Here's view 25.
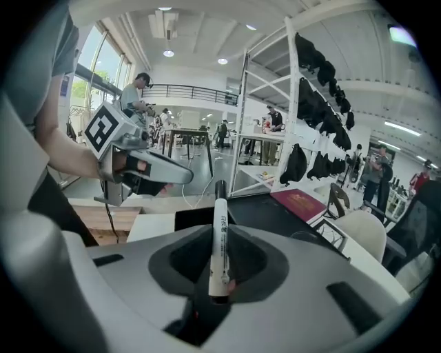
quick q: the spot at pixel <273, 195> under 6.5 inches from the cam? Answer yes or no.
no
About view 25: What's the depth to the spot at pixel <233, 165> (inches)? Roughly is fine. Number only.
44
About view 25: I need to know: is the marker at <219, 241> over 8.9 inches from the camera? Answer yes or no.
no
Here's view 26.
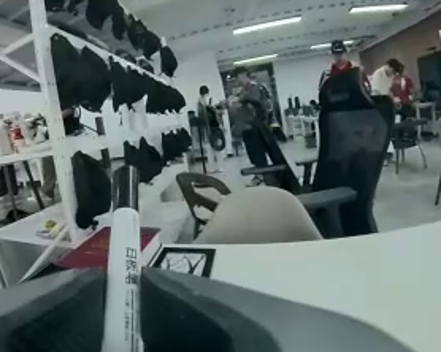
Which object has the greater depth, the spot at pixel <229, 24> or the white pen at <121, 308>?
spot at pixel <229, 24>
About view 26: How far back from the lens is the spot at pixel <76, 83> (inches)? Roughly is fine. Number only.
24
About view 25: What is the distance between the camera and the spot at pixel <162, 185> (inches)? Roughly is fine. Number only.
7
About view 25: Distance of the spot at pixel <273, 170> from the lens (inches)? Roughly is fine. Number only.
39
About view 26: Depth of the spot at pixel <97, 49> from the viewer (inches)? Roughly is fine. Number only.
33
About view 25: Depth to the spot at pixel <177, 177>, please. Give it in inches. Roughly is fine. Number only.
6
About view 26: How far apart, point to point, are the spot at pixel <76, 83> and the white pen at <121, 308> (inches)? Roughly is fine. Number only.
29
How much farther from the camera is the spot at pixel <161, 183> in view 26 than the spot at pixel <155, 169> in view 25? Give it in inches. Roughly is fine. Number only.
55
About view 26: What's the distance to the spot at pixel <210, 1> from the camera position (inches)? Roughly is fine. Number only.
123
